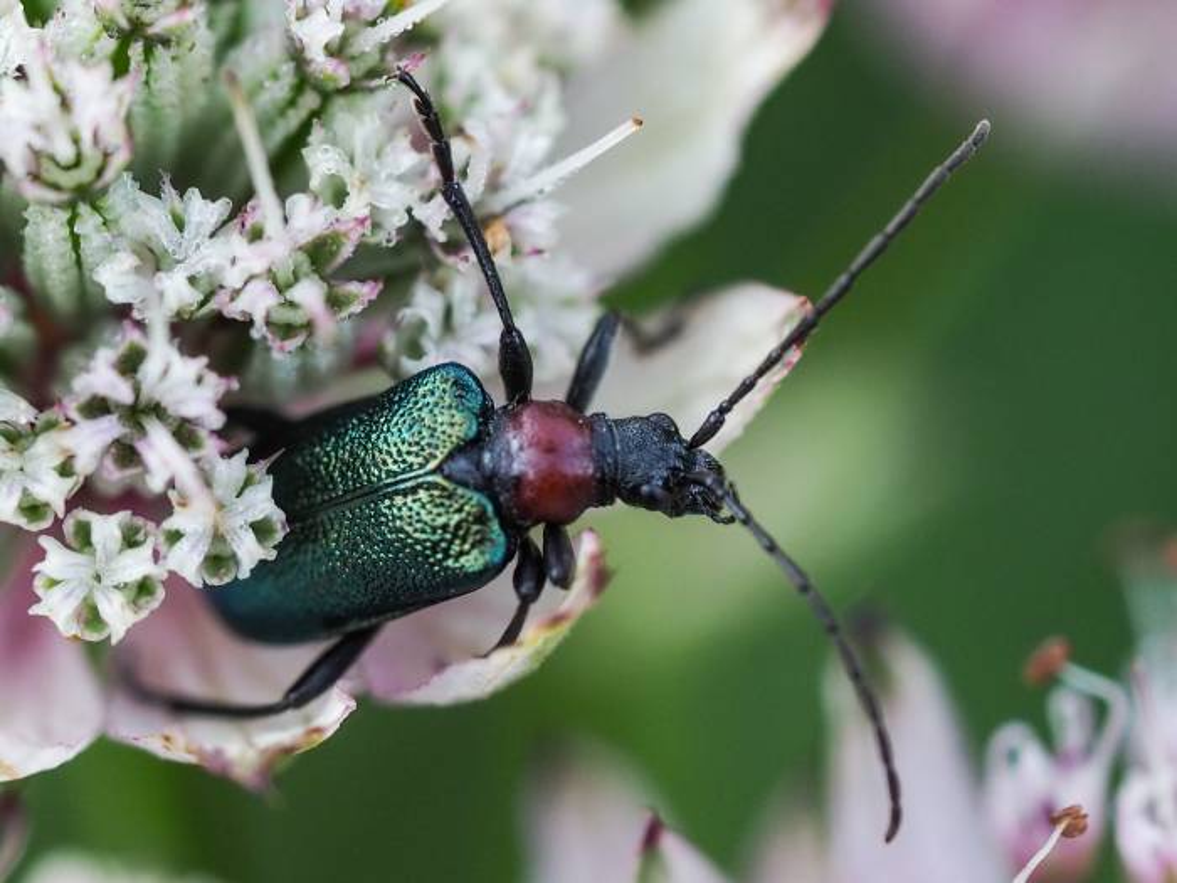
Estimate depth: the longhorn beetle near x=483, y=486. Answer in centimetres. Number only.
4.9

